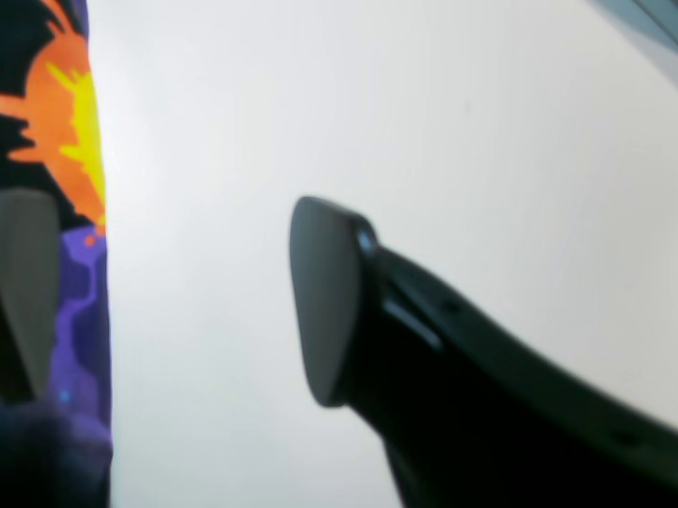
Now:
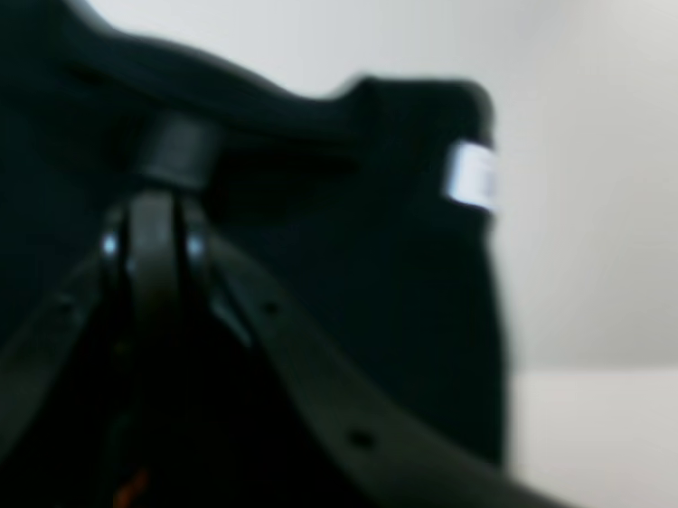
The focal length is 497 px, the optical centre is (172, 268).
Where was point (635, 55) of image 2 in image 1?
[642, 332]
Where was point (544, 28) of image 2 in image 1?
[564, 290]
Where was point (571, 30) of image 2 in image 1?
[589, 296]
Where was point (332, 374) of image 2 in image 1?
on the gripper
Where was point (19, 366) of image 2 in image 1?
on the gripper
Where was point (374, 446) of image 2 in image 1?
on the gripper
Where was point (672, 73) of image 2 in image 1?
[673, 356]
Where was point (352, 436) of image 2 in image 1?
on the gripper
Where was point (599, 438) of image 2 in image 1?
out of view
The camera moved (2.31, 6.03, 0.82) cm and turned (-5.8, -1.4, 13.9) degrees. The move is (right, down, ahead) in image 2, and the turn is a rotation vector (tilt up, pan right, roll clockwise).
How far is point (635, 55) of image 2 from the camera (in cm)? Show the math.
Same point in image 1: (642, 332)
Lens distortion: too large to triangulate
Estimated depth ~ 27.5 cm
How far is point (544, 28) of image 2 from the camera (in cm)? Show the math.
Same point in image 1: (564, 290)
Lens distortion: small
Without the rotation = (564, 290) rotated by (5.8, 1.4, -13.9) degrees = (576, 141)
Disparity in y = 141 - 28 = 113 px
Pixels from centre = 141 - 268 = -127 px
Depth = (focal length * move down - pixels from centre * move ahead) / disparity = (497 * 6.03 - (-127) * 0.82) / 113 = (2996.91 - (-104.14)) / 113 = 3101.05 / 113 = 27.4 cm
